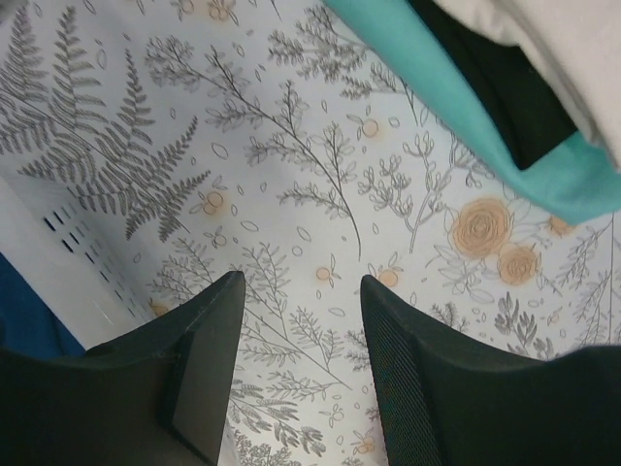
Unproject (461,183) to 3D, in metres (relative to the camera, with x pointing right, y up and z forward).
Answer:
(0.094, 0.031, 0.225)

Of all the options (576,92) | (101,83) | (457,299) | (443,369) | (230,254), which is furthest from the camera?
(457,299)

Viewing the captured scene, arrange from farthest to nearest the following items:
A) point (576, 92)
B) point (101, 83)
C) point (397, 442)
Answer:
point (101, 83) → point (576, 92) → point (397, 442)

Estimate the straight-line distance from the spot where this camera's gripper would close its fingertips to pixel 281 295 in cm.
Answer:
9.0

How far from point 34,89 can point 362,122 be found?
16.5 centimetres

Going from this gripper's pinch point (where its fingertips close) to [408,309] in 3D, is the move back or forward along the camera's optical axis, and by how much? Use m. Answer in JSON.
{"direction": "back", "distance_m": 0.044}

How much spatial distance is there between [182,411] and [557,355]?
0.979ft

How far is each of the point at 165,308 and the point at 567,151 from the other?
0.801 ft

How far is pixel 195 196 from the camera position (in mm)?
210

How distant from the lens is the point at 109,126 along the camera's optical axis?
0.634 feet

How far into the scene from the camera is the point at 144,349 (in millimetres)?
76

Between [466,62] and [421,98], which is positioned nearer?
[466,62]

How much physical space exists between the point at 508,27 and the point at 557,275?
170 millimetres

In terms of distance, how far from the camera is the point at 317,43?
0.190 meters

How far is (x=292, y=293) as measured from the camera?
0.237 m

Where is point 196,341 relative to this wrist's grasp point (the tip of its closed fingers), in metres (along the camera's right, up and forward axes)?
(-0.023, -0.006, -0.062)

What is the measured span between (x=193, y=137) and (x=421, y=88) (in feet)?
0.394

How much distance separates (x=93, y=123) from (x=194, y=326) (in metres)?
0.151

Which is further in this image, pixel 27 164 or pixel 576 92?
pixel 27 164

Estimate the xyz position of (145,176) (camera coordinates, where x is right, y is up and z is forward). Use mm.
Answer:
(-85, 32, 204)

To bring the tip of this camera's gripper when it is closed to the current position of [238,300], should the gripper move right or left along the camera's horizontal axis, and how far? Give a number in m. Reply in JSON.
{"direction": "left", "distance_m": 0.022}

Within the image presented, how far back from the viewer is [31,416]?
4.0 centimetres

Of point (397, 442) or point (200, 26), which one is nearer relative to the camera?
point (397, 442)

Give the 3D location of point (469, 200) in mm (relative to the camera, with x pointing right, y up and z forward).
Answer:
(100, 22, 229)

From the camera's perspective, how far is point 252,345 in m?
0.247

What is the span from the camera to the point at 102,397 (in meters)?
0.049

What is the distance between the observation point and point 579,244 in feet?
0.813
